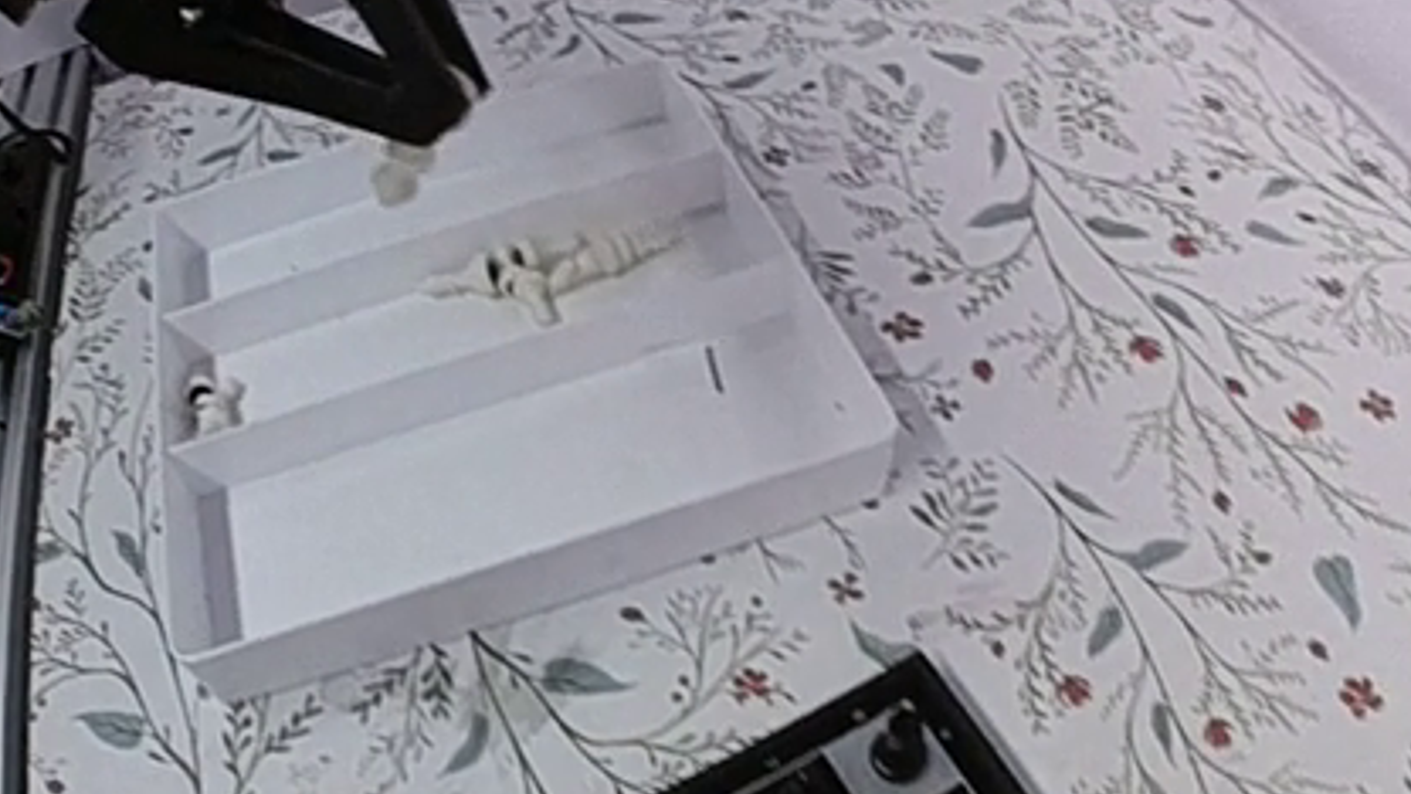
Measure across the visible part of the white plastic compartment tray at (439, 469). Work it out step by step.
Real size: about 26.5 cm
Edges: (166, 466), (799, 262)
Size in pixels = sqrt((799 - 166)^2 + (466 - 262)^2) = 665 px
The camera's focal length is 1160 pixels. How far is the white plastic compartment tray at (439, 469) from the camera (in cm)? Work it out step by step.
Depth = focal length * real size / size in pixels = 1160 * 26.5 / 665 = 46.2 cm
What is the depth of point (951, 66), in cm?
57.8
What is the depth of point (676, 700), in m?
0.38
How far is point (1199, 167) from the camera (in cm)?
50.9
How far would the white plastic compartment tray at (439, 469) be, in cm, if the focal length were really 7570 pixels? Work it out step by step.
Depth = focal length * real size / size in pixels = 7570 * 26.5 / 665 = 301.7 cm
